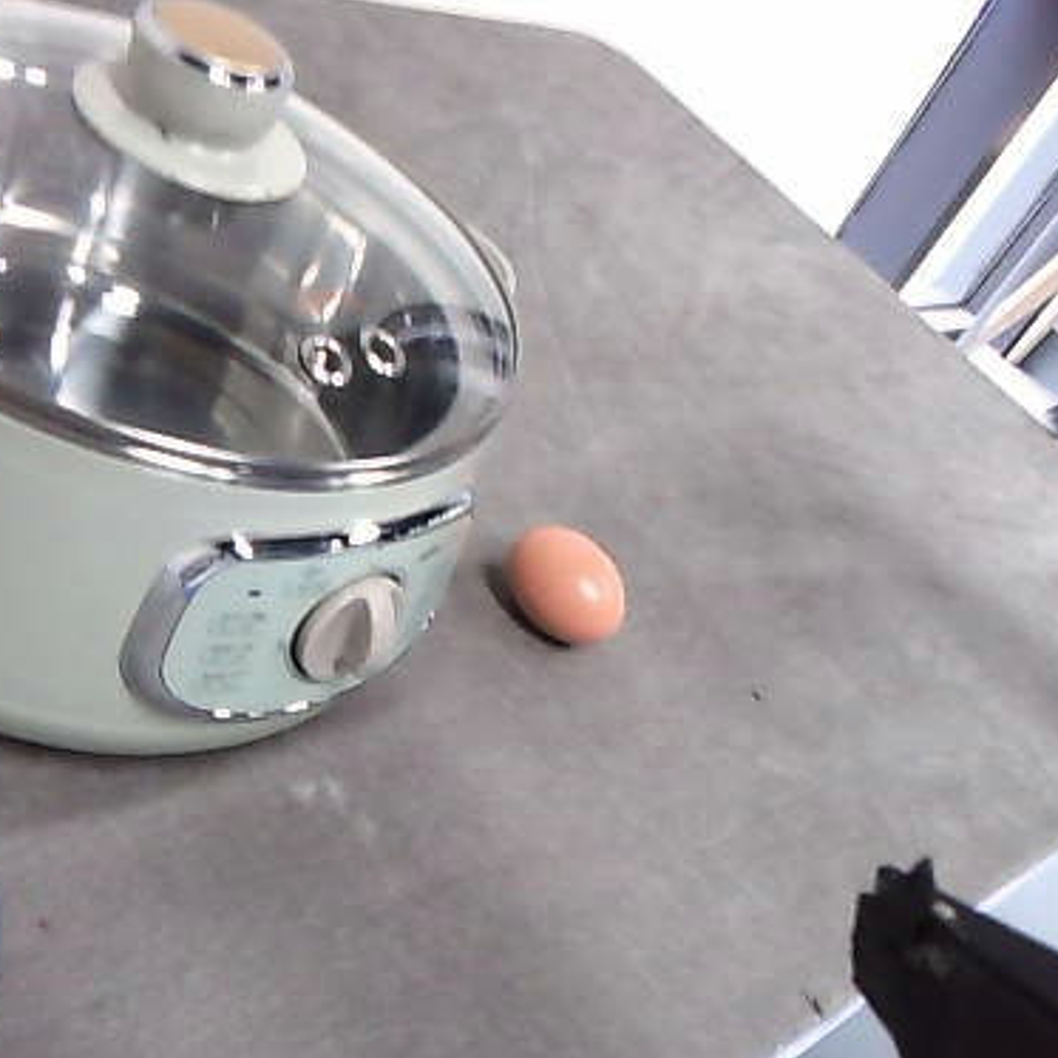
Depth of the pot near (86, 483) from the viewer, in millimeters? 325 mm
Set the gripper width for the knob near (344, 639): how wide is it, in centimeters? 3.8 cm
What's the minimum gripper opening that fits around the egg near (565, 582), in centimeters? 5.8 cm
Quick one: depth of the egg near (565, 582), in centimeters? 54.9 cm
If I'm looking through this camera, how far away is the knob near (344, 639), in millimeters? 394 mm
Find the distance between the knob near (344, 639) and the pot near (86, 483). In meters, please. 0.099 m
